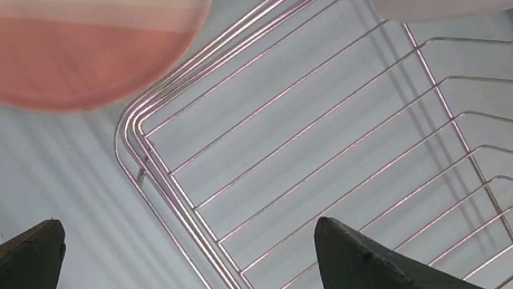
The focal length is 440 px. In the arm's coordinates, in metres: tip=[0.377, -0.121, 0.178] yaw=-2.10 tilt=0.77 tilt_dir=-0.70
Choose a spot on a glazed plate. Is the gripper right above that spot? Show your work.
Glazed plate: pixel (49, 8)
Where the gripper would land: (153, 173)
Error right in the picture ≈ -0.065 m
Error up in the picture ≈ 0.110 m
Picture right, in the arm's axes = (cos(yaw), sin(yaw)) = (cos(-2.10), sin(-2.10)) = (-0.505, -0.863)
Picture up, in the arm's axes = (-sin(yaw), cos(yaw)) = (0.863, -0.505)
Move = error right × picture right + error up × picture up = -0.065 × (-0.505, -0.863) + 0.110 × (0.863, -0.505) = (0.128, 0.001) m
Goal = tip + move = (0.377, -0.121) + (0.128, 0.001) = (0.505, -0.120) m
Length of the move = √(0.128² + 0.001²) = 0.128 m
Lined up (within 0.02 m)? 0.128 ≥ 0.02, so no
